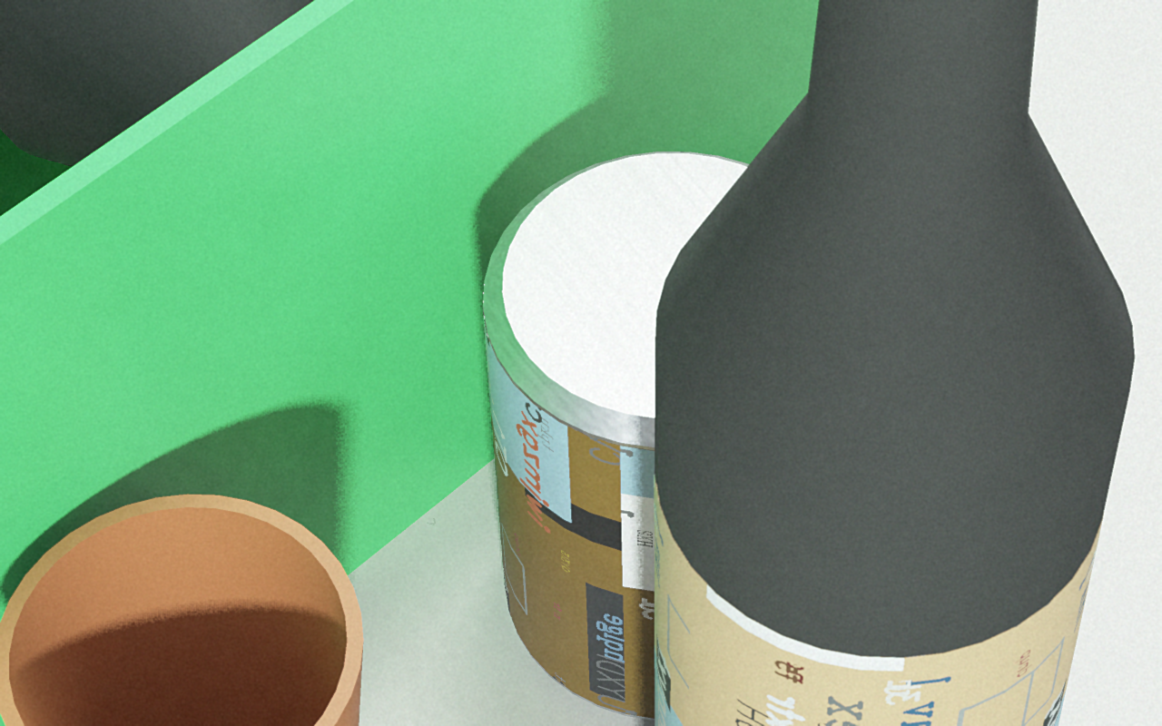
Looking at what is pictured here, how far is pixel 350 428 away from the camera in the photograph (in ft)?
2.04

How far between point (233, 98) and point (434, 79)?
0.183 ft

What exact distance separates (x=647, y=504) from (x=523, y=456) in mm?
29

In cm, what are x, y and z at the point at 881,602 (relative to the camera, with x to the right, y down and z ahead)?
(4.7, 3.7, 45.6)

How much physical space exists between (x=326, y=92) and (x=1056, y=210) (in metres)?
0.17

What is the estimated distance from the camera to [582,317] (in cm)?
56.3

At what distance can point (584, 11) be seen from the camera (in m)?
0.59

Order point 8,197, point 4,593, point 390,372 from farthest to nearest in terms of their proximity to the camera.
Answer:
point 8,197 > point 390,372 > point 4,593

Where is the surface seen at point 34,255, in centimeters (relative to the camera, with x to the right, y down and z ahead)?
(-9.5, -1.9, 50.8)

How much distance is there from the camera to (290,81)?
0.53 metres

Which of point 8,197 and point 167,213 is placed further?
point 8,197

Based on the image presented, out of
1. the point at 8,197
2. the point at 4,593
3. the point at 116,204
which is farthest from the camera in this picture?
the point at 8,197

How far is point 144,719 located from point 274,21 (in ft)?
0.53

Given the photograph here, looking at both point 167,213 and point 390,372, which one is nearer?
point 167,213

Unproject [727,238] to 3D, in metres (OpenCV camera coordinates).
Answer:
(0.022, -0.019, 0.442)

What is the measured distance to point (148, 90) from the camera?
644mm

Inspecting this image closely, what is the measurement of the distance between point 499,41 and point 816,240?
0.550 ft

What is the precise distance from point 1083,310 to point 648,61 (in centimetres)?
20.2

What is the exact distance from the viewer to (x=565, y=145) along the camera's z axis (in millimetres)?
618

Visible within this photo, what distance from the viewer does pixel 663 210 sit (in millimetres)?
579

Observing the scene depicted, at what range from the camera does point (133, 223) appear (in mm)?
523

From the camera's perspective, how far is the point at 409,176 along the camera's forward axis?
0.58 meters

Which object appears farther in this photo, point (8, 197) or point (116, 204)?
point (8, 197)
